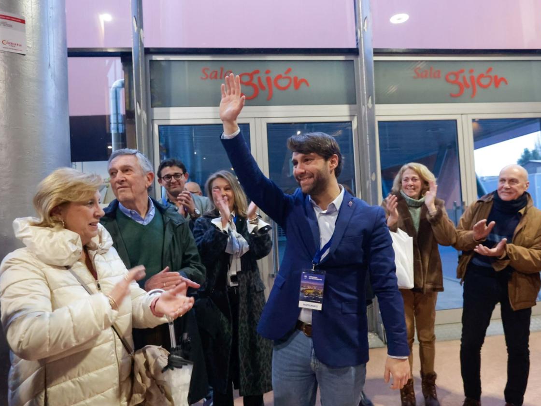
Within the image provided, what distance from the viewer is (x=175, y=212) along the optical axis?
245cm

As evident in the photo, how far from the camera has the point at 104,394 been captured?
4.72ft

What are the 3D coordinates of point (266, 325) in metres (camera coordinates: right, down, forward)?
(-0.02, 0.52, 1.77)

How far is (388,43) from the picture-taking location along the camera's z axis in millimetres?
4877

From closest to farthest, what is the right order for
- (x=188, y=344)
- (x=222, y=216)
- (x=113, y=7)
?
(x=188, y=344), (x=222, y=216), (x=113, y=7)

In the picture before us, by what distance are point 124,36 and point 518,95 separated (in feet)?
15.3

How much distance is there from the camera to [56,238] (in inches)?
55.4

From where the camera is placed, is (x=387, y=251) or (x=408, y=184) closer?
(x=387, y=251)

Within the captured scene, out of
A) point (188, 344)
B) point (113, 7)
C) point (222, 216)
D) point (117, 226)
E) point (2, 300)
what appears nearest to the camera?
point (2, 300)

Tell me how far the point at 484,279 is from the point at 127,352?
2362 mm

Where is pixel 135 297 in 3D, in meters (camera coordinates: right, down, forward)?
(-0.55, 0.38, 1.72)

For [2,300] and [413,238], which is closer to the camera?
[2,300]

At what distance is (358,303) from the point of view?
5.65ft

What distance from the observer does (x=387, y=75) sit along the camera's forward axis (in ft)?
15.9

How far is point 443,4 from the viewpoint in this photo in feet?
16.5

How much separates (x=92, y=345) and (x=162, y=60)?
148 inches

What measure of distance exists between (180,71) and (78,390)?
3.81 meters

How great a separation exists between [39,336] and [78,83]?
3.85 meters

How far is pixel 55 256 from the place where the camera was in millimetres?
1392

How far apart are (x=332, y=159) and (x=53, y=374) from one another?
1319mm

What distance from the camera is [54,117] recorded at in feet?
6.49

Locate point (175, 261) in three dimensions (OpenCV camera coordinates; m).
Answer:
(-0.52, 0.32, 2.30)
